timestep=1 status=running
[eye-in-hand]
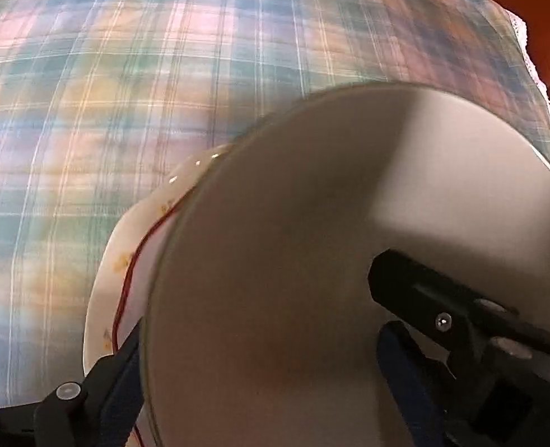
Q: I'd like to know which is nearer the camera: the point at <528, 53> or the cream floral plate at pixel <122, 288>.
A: cream floral plate at pixel <122, 288>
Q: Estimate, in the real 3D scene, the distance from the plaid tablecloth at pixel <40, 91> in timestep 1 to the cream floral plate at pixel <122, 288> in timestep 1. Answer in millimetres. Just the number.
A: 166
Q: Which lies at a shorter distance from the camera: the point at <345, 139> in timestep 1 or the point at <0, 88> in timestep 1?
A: point at <345, 139> in timestep 1
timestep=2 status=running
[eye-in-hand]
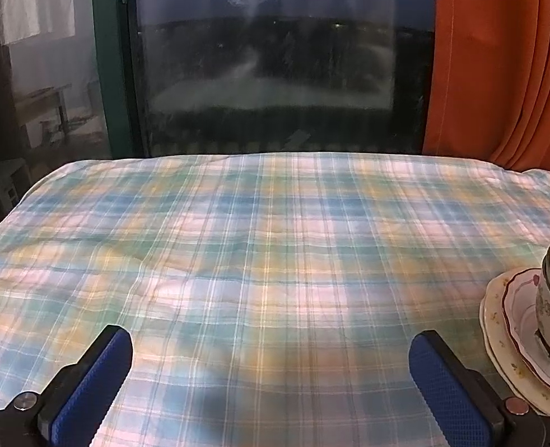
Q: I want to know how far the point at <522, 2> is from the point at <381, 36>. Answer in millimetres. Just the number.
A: 339
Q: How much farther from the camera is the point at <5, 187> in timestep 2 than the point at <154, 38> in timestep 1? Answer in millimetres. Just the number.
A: 872
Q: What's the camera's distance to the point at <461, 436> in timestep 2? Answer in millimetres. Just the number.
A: 65
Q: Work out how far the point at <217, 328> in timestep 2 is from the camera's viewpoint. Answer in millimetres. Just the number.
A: 308
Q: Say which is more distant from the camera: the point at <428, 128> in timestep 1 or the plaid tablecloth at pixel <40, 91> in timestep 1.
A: plaid tablecloth at pixel <40, 91> in timestep 1
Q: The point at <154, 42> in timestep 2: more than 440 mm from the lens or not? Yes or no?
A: Yes.
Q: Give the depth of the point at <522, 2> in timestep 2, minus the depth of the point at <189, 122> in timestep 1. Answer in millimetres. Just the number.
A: 199
